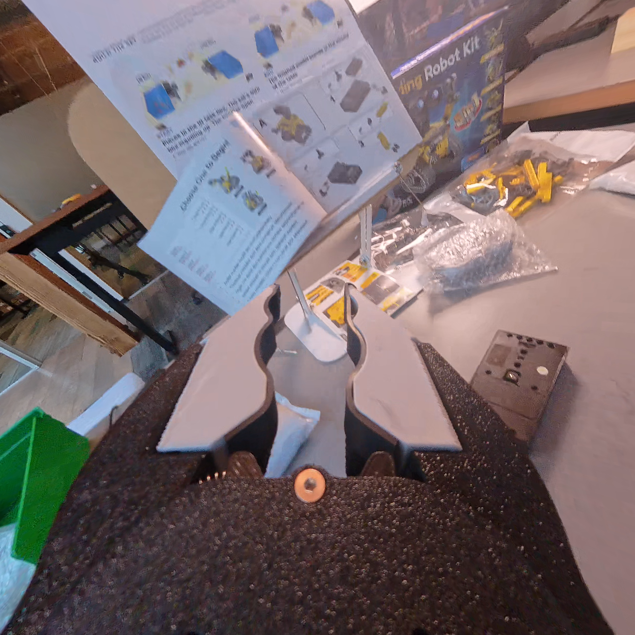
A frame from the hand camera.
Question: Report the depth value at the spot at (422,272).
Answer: About 38.6 cm

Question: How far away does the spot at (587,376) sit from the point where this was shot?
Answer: About 23.8 cm

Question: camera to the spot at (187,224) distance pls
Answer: About 23.0 cm

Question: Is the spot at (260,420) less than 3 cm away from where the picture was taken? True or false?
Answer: False

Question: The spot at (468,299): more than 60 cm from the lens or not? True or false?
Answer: False

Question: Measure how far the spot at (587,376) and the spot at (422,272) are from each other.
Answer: About 20.9 cm

